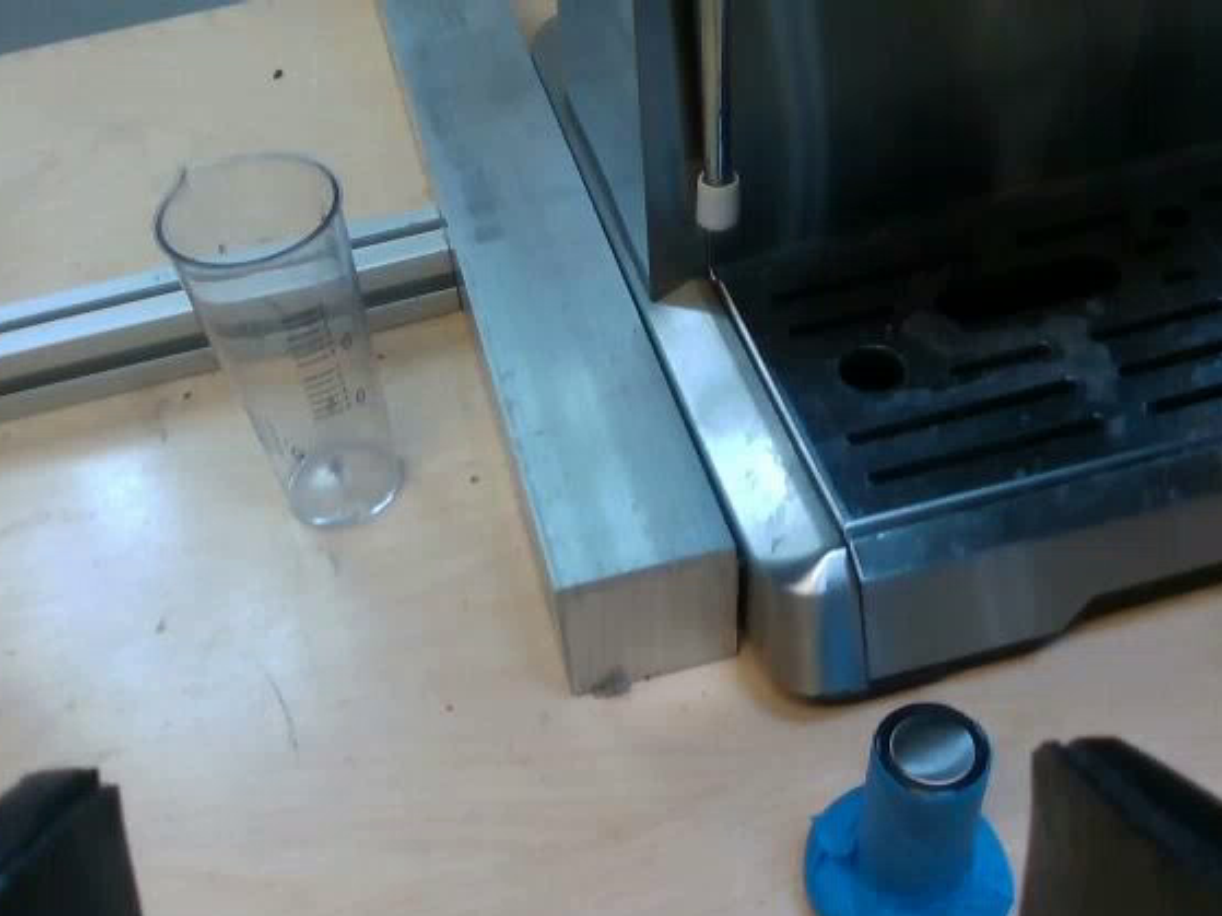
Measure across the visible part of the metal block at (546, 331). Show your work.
Physical size ≈ 5.2 cm
Edge pixels: (479, 351), (635, 307)
Size in pixels = √((635 - 479)² + (351 - 307)²) = 162 px
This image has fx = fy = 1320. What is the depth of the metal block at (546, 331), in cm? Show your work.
Depth = focal length × physical size / size in pixels = 1320 × 5.2 / 162 = 42.4 cm
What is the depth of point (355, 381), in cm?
40.9
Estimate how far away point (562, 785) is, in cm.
37.5
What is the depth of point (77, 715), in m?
0.411
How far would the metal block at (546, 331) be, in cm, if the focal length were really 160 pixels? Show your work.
Depth = focal length × physical size / size in pixels = 160 × 5.2 / 162 = 5.1 cm
